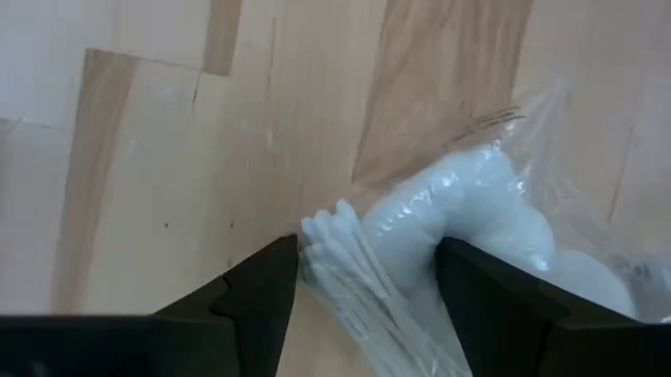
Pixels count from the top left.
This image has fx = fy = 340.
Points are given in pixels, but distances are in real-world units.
Input: Measure the straight-line distance from the point at (x=534, y=293) to the point at (x=146, y=197).
Output: 10.2 cm
Input: Does the gap between the lens and the point at (x=486, y=342) exceed 3.9 cm? (yes/no)
Output: yes
Input: Depth reading at the point at (x=534, y=293)?
Output: 6.8 cm
Input: How far back from the lens is the point at (x=14, y=163)?
Output: 9.6 cm
Input: How distant is the point at (x=486, y=342) from the point at (x=260, y=289)?
Output: 5.3 cm
Input: Compare the depth of the point at (x=501, y=284) and the point at (x=146, y=197); which is closer to the camera?
Output: the point at (x=501, y=284)
